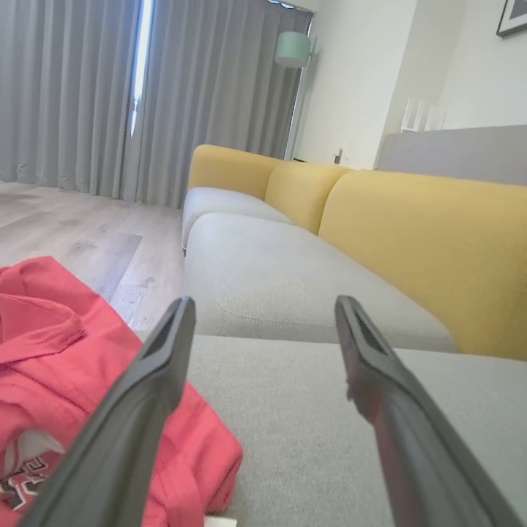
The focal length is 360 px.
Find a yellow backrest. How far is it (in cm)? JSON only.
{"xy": [508, 257], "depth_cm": 73.6}
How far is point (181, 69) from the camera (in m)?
3.21
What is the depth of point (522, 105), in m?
1.39
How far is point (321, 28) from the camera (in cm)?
302.7
